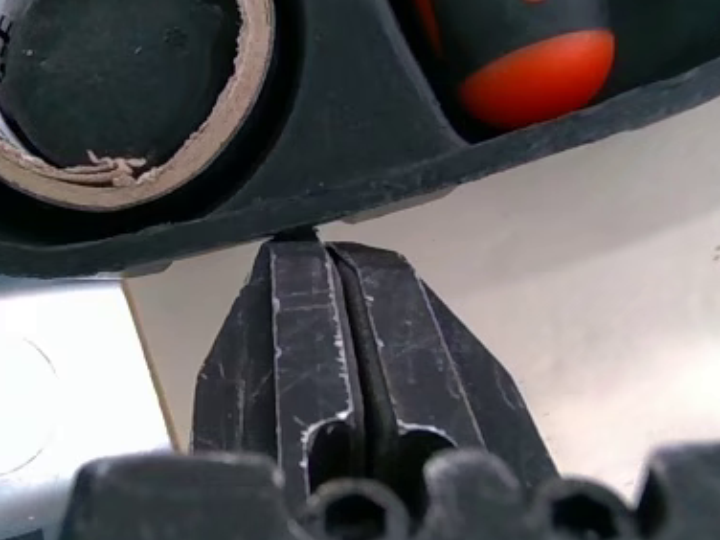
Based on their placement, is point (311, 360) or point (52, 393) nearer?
point (311, 360)

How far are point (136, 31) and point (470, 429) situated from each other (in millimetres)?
83

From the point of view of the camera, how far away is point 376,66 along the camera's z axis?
0.347ft

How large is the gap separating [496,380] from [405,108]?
0.044m

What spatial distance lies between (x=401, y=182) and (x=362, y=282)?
1.8cm

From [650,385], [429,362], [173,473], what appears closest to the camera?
[173,473]

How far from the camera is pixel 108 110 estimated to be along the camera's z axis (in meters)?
0.115

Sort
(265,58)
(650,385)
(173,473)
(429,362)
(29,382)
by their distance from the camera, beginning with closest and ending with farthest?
(173,473) < (429,362) < (265,58) < (650,385) < (29,382)

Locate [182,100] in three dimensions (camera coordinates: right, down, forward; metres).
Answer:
(-0.027, -0.026, 0.114)

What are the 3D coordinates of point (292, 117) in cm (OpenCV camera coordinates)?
(-1.0, -2.1, 10.6)

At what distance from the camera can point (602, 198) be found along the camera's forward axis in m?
0.132

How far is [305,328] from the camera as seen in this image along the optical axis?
0.075 metres

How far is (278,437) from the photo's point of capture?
0.209ft

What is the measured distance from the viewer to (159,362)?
135 millimetres

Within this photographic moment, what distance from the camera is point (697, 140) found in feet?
0.431

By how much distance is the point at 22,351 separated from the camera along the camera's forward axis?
0.252 meters

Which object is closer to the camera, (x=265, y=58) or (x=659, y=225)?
(x=265, y=58)

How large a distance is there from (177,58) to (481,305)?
6.4 cm

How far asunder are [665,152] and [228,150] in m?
0.073

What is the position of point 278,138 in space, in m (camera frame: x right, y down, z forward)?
(-0.011, -0.019, 0.107)

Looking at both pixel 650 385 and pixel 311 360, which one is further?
pixel 650 385

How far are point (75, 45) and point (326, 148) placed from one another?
0.046m

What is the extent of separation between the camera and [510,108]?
4.21 inches
